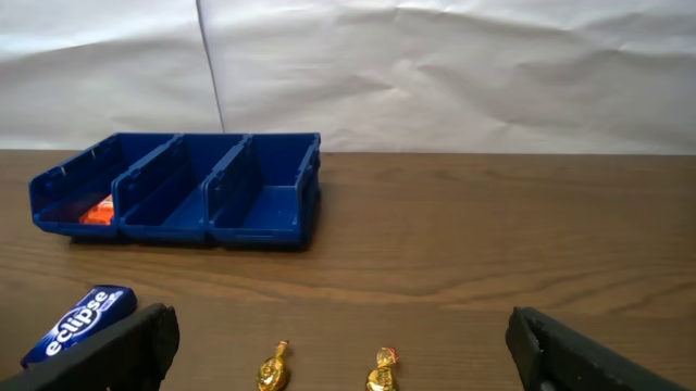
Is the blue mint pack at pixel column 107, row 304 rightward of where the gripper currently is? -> no
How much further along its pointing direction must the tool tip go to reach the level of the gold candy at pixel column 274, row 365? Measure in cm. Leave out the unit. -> 9.7
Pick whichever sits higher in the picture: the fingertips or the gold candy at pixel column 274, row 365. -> the fingertips
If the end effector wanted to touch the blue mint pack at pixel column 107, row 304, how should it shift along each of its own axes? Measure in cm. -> left 20.3, then down 14.5, then forward 14.2
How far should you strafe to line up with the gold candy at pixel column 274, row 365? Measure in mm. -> left 55
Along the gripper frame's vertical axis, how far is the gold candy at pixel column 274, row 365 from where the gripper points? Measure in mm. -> down 157
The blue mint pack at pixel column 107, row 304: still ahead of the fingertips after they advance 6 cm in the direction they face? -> yes
